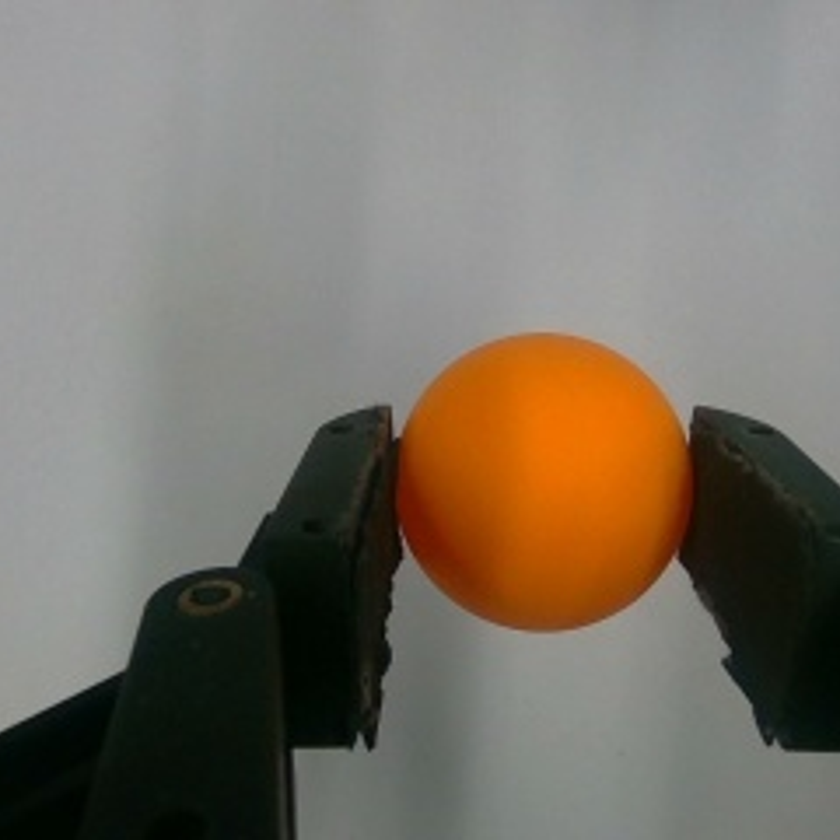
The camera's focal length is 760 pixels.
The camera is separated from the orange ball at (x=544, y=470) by 7.9 centimeters.
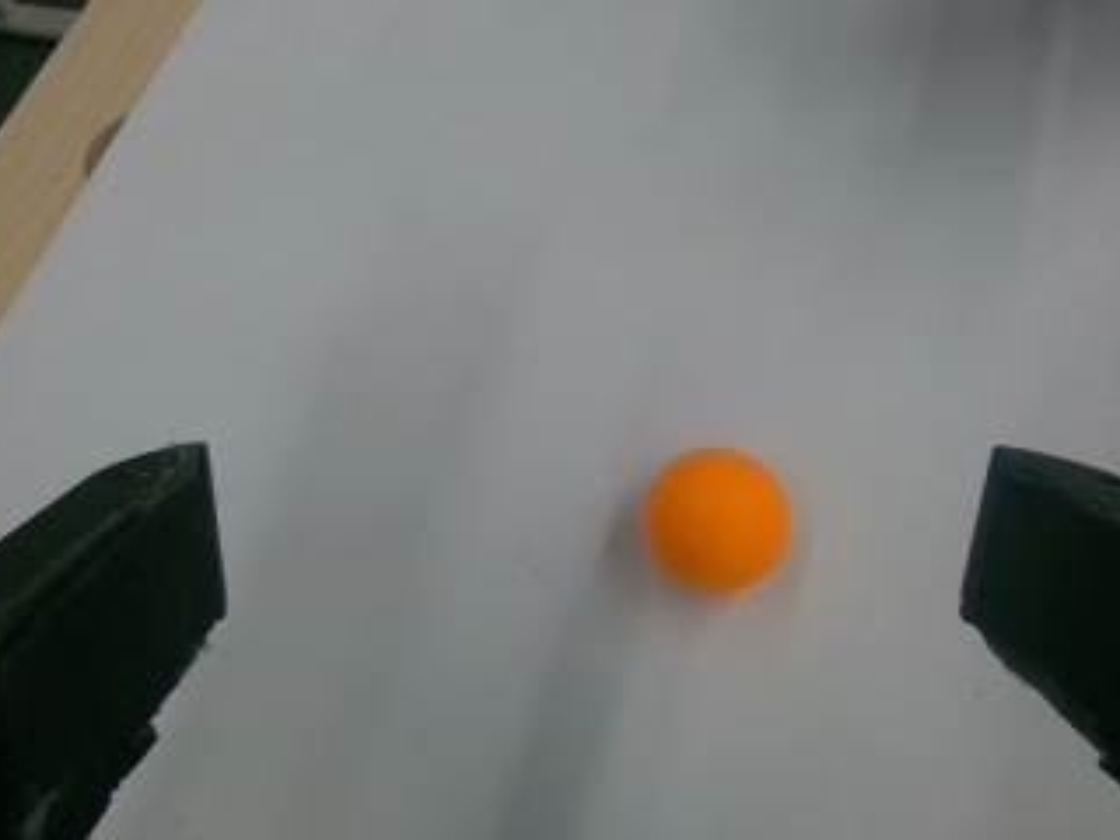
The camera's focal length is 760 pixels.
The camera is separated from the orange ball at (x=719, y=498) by 20.0 centimeters.
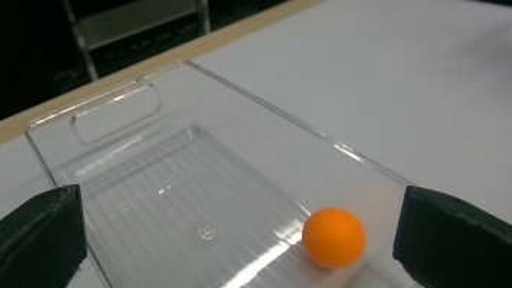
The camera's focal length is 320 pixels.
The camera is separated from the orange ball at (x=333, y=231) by 19.9 centimeters.
